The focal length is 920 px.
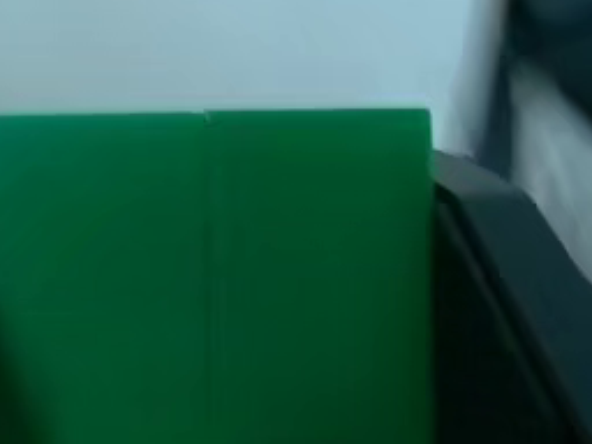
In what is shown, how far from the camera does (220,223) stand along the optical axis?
7.8 cm

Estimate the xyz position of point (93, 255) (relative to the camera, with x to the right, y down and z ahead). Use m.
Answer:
(-0.017, 0.003, 0.076)

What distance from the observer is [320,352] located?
0.265 ft

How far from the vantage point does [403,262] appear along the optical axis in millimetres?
82

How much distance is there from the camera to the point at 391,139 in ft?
0.265

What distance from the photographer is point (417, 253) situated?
0.270ft

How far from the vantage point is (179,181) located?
77 millimetres

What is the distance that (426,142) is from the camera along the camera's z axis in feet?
0.268

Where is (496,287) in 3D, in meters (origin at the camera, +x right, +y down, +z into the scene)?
(0.015, 0.005, 0.074)

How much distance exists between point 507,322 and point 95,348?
0.032 meters

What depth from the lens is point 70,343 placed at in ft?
0.251

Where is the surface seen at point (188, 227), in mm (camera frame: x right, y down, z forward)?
(-9, 0, 77)

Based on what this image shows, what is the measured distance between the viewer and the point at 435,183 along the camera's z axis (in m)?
0.084
